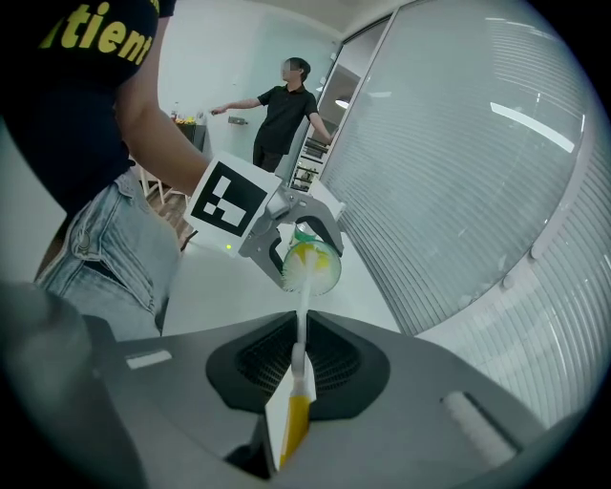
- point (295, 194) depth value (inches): 7
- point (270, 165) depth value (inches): 51
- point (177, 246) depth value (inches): 10
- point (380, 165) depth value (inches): 22
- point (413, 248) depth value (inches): 17
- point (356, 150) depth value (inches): 28
